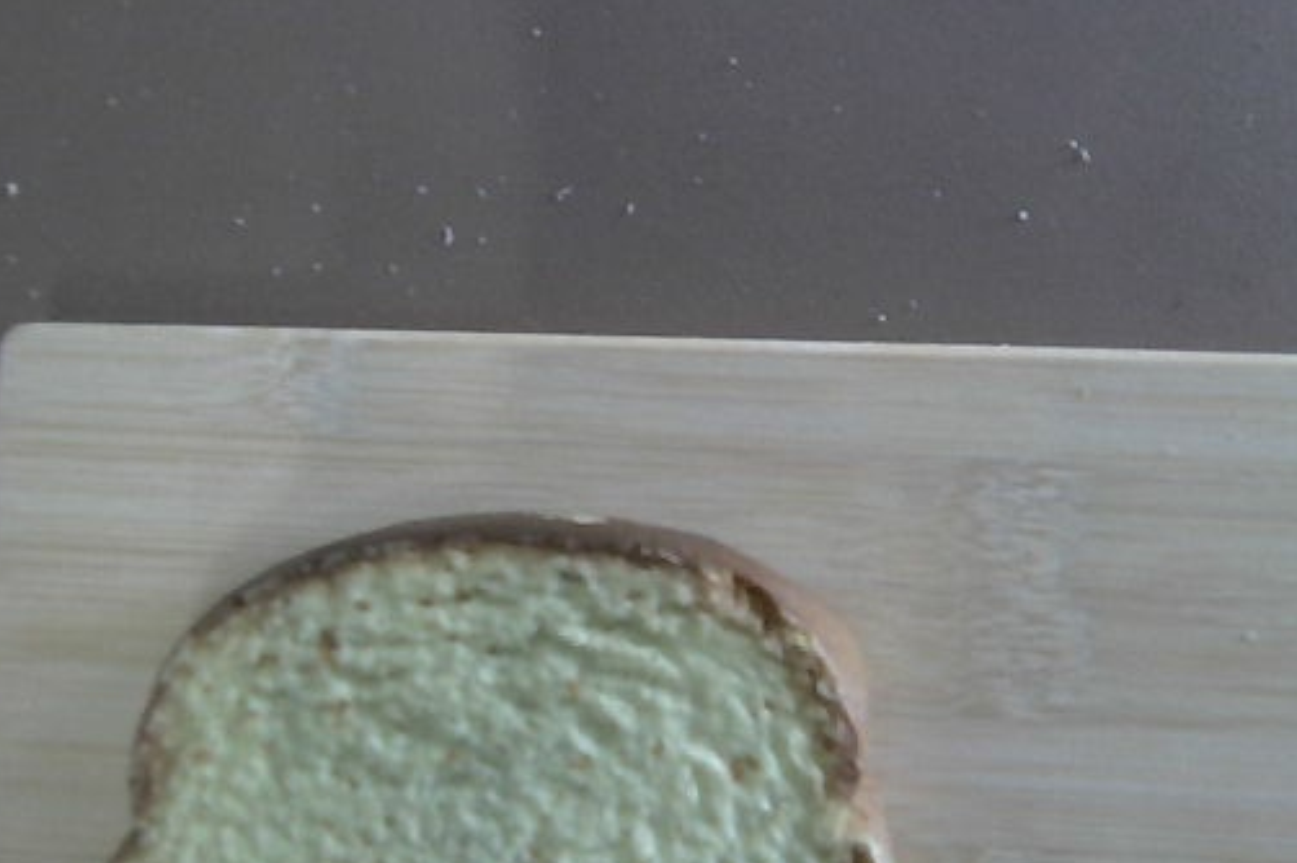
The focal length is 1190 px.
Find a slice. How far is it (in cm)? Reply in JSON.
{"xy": [523, 766], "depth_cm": 16.2}
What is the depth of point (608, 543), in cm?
16.4
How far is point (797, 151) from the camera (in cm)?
20.1
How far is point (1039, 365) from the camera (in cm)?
17.9
